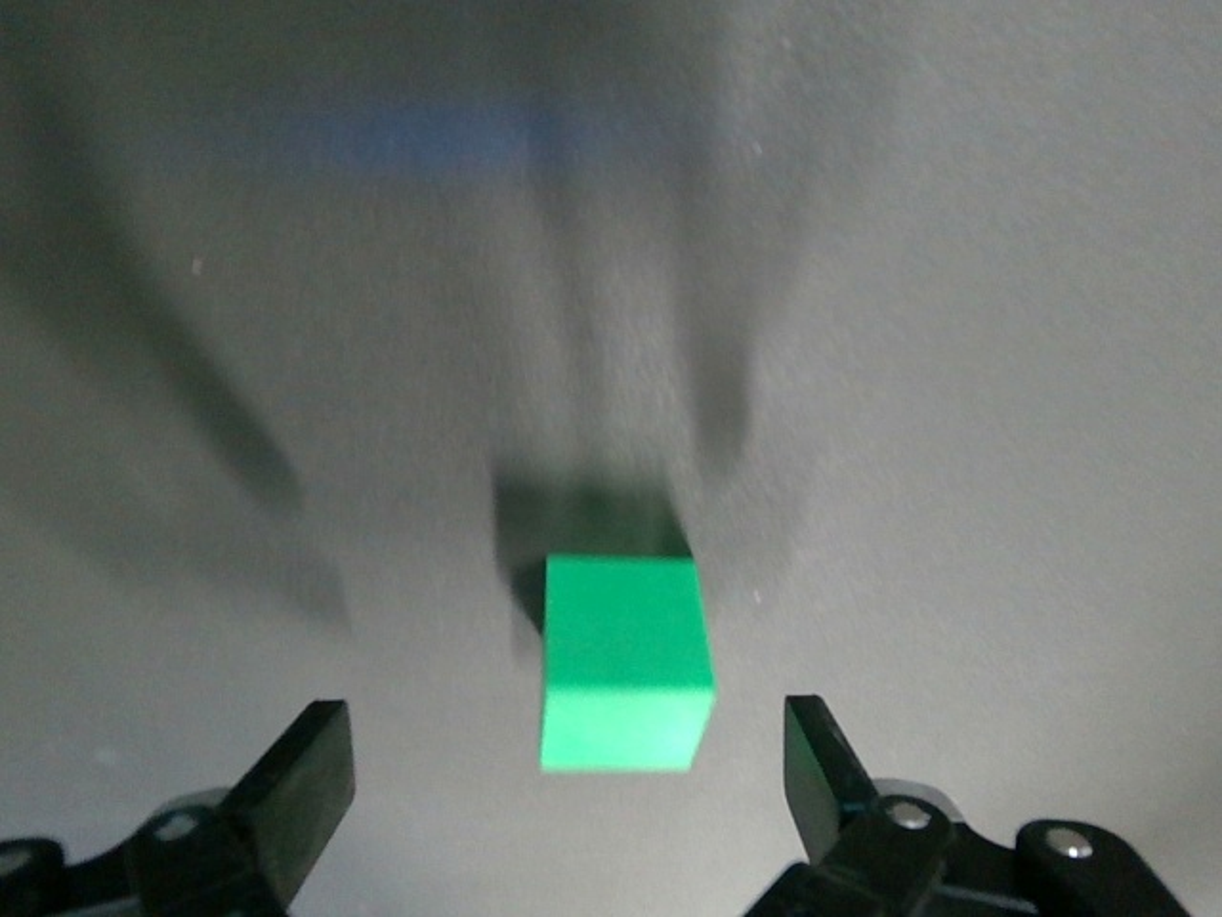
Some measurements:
Operator: Width across the green cube seen at [631, 686], please.
Robot: 1.4 in
Operator: Where along the depth axis is the green cube seen at [631, 686], counting from the camera?
Robot: 5.9 in
